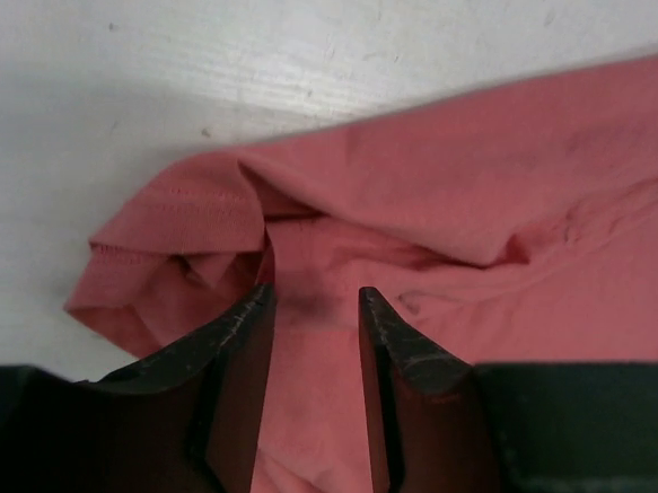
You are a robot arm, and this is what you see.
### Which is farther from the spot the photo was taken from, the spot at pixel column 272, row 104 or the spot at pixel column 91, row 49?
The spot at pixel column 272, row 104.

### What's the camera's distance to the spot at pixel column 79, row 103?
15.8 centimeters.

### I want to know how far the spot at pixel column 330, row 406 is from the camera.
20.2 centimeters.

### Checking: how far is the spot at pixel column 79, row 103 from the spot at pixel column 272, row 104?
7.0 centimeters.

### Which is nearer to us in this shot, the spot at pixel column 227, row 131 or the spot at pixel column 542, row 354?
The spot at pixel column 227, row 131.

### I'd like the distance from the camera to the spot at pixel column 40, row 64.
15.2 centimeters.

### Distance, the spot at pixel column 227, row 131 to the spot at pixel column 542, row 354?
21.6 centimeters.

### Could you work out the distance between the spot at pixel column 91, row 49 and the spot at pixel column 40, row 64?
1.8 centimeters.

